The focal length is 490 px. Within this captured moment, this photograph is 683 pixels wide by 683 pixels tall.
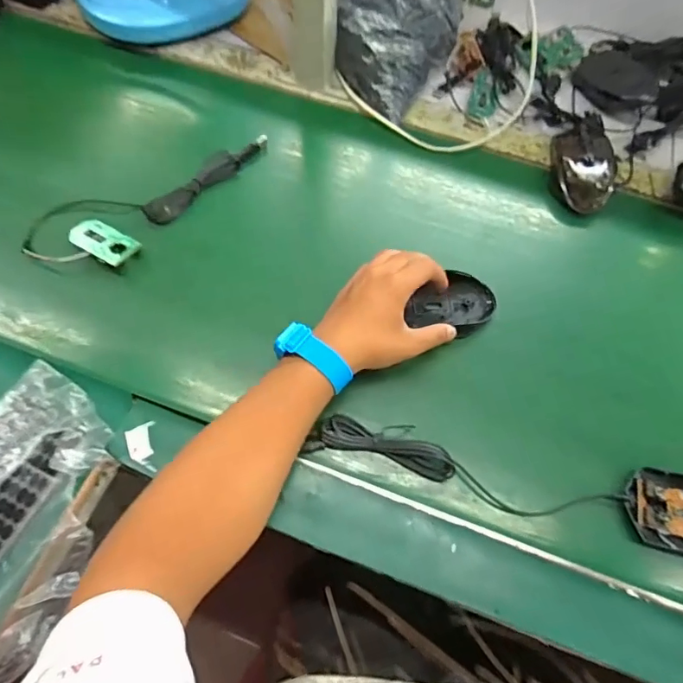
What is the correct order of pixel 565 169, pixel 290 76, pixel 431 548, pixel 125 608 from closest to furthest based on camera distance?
1. pixel 125 608
2. pixel 431 548
3. pixel 565 169
4. pixel 290 76

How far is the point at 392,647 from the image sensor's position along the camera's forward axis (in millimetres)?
517

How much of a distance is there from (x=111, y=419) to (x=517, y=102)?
579 mm

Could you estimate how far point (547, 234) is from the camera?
1.716ft

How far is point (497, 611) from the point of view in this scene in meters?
0.368

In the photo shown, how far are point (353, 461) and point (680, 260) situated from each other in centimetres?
47.0

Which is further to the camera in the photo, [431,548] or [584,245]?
[584,245]

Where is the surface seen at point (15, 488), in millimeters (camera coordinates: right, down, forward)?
(-247, 111, 386)

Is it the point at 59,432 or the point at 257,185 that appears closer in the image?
the point at 59,432

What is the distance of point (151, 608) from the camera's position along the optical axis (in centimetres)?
29.9

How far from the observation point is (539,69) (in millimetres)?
605

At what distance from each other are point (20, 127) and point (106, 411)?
0.418 meters

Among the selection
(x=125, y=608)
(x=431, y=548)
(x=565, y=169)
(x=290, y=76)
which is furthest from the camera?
(x=290, y=76)

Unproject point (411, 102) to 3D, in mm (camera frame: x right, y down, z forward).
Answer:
(88, -297, 586)

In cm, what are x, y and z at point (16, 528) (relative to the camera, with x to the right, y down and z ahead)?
(-23.9, 13.6, 37.6)

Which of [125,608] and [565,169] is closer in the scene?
[125,608]

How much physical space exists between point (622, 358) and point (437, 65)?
0.413 m

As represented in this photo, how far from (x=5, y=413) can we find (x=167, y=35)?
499mm

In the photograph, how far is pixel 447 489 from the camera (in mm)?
409

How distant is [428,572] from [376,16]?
567 mm

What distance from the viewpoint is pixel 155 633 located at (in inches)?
11.52

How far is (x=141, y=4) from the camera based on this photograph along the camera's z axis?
1.962ft

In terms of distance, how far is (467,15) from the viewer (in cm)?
66.1
